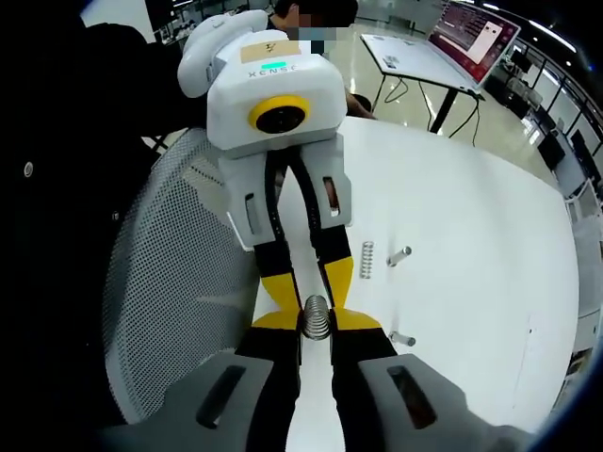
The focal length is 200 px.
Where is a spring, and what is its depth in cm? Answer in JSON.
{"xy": [367, 247], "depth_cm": 28.1}
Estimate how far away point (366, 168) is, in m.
0.34
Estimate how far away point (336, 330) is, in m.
0.08
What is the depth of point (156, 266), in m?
0.17
